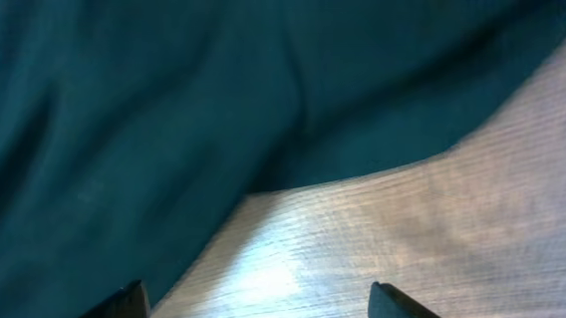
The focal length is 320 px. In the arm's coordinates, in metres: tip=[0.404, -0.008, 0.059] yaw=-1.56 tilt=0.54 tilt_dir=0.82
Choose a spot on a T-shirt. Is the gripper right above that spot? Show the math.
T-shirt: pixel (200, 100)
Where the gripper would land: (323, 242)
Gap right in the picture ≈ -0.072 m
Gap up in the picture ≈ 0.073 m
Picture right, in the arm's axes = (cos(yaw), sin(yaw)) = (cos(-1.56), sin(-1.56)) = (0.011, -1.000)
Picture up, in the arm's axes = (-sin(yaw), cos(yaw)) = (1.000, 0.011)
Move = gap right * picture right + gap up * picture up = -0.072 * (0.011, -1.000) + 0.073 * (1.000, 0.011) = (0.072, 0.073) m
Goal = tip + move = (0.404, -0.008) + (0.072, 0.073) = (0.476, 0.065) m
Distance to move = sqrt(0.072^2 + 0.073^2) = 0.103 m
Lined up (within 0.02 m)? 0.103 >= 0.02, so no
